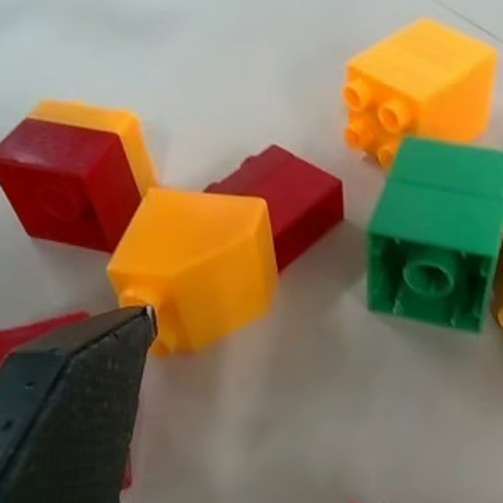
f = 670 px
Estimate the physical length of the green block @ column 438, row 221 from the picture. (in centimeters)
4.5 centimeters end to end.
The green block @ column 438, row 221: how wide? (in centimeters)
It's about 3.0 centimeters across.
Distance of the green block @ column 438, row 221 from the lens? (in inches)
Looks like 6.1 inches.
